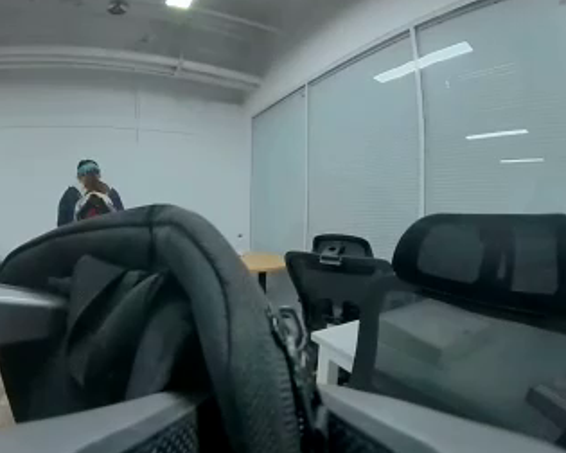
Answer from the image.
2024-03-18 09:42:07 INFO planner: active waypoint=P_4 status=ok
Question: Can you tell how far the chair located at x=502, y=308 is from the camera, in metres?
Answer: 0.39

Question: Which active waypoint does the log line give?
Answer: P_4

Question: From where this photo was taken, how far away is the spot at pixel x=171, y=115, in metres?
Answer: 2.90

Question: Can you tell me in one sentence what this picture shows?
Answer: A dark bag with a zipper fills the foreground, with mesh-backed swivel chairs and a table behind it and someone standing near the far wall.

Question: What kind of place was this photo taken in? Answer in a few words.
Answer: An office or meeting room

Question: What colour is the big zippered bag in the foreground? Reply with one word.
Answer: Black

